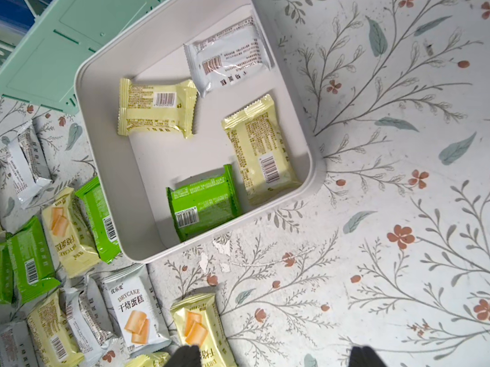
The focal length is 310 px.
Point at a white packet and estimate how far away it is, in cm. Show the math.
Location: (231, 54)
Endpoints: (190, 72), (264, 40)
Span in the image = sqrt((264 - 190)^2 + (72 - 40)^2) = 81 px
True span: about 7.9 cm
Depth = focal length * true span / span in the image = 310 * 7.9 / 81 = 30.2 cm
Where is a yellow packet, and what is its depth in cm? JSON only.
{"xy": [155, 107], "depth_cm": 30.8}
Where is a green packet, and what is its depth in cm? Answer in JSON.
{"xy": [204, 202], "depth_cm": 29.0}
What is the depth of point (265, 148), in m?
0.28
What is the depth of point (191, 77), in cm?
30.0
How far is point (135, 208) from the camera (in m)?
0.31
